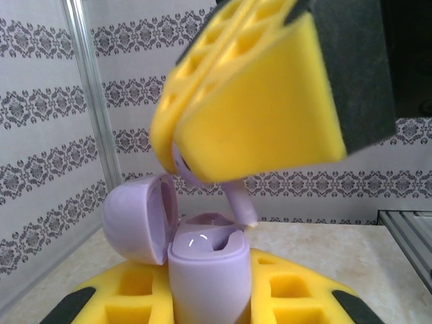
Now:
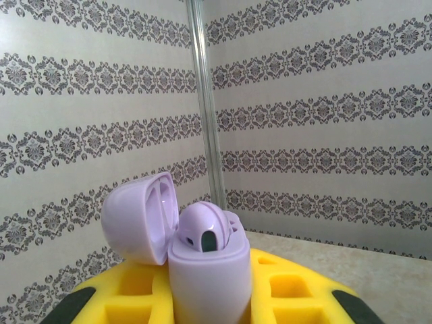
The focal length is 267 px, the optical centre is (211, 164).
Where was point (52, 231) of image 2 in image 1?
out of view
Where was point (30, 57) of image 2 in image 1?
out of view
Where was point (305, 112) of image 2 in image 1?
hidden
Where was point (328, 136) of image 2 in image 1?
hidden
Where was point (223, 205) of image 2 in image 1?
hidden
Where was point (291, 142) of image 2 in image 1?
hidden
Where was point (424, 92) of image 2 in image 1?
hidden
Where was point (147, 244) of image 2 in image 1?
on the gripper
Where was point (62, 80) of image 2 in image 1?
out of view
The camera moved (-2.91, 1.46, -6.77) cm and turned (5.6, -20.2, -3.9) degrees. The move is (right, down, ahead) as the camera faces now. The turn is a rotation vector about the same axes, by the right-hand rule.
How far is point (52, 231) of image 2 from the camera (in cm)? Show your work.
Match in image 1: out of view, so can't triangulate
Estimated depth ≈ 50.1 cm
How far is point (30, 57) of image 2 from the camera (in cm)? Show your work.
Match in image 1: out of view, so can't triangulate
Estimated depth ≈ 47.2 cm
